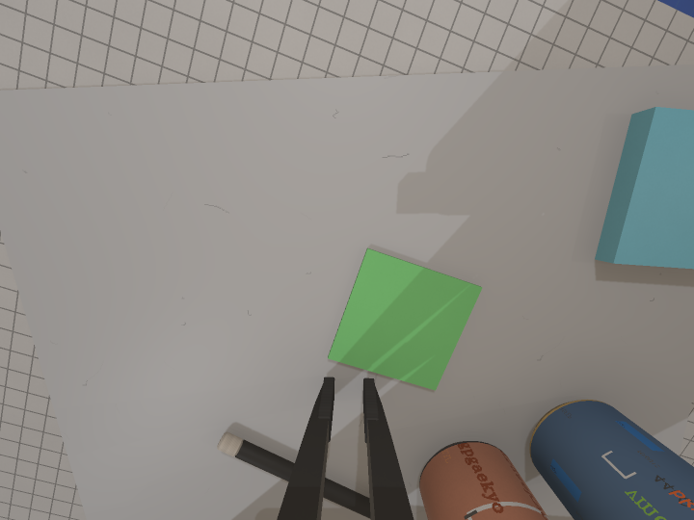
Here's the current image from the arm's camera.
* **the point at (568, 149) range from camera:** 4.8 in
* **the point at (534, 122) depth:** 4.7 in
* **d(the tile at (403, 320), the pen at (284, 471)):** 4.0 in
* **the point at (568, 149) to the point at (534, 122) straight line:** 0.8 in
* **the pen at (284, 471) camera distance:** 5.7 in
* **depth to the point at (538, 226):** 5.1 in
